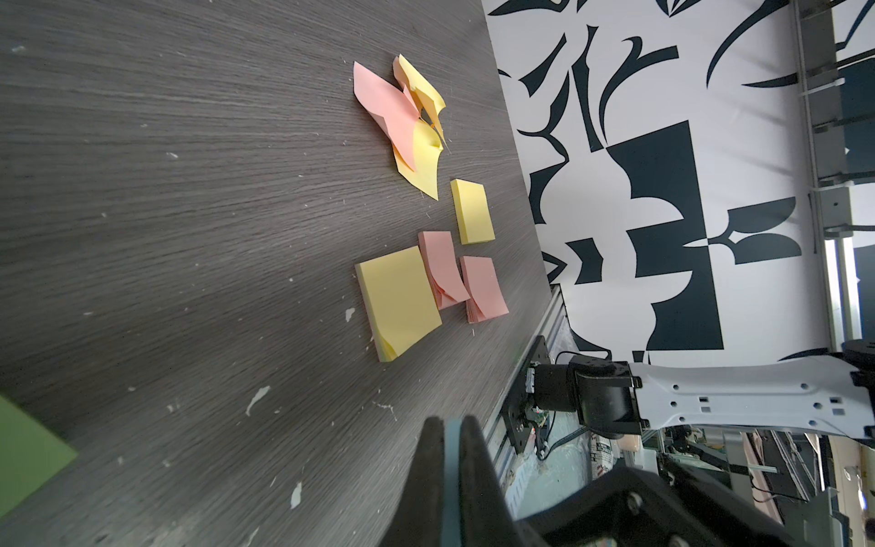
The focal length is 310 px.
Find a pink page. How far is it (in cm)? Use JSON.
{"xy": [435, 242], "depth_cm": 32.3}
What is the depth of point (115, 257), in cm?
13.1
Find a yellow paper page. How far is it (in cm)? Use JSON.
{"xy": [393, 280], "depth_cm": 26.0}
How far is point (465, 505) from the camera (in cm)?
6.3
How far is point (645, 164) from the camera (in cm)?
60.4
